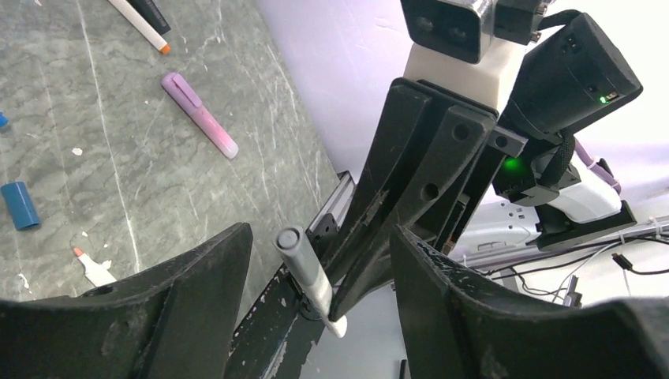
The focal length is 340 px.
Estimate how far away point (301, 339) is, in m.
0.451
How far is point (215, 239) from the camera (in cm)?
12.0
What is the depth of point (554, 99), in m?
0.208
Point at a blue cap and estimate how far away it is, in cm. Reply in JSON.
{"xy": [17, 195], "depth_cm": 22.3}
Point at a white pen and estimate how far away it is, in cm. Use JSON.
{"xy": [151, 37], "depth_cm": 37.5}
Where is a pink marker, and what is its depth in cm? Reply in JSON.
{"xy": [175, 84], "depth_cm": 37.4}
